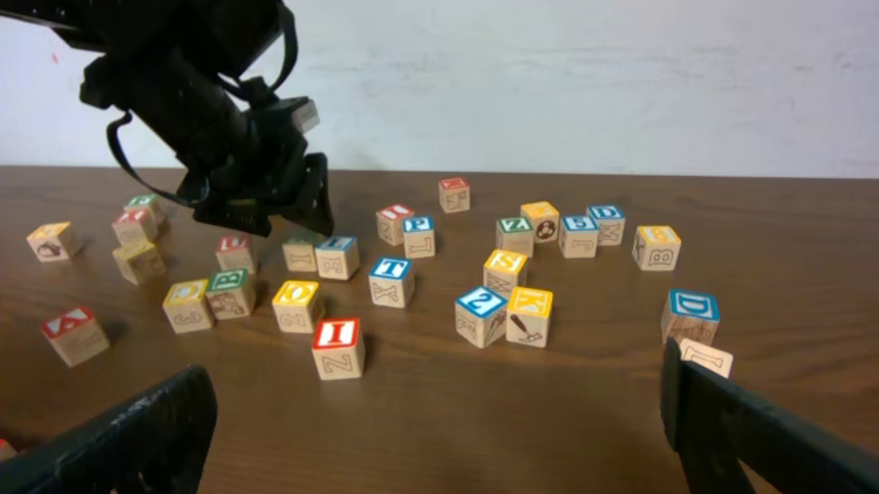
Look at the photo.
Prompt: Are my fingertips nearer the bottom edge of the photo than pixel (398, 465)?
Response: No

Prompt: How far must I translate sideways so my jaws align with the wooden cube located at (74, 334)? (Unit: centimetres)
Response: Left: 27.1 centimetres

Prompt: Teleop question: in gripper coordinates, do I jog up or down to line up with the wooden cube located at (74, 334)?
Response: Down

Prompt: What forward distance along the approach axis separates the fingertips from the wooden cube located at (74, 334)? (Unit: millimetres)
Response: 198 millimetres

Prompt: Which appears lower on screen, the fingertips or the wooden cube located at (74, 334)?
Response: The fingertips

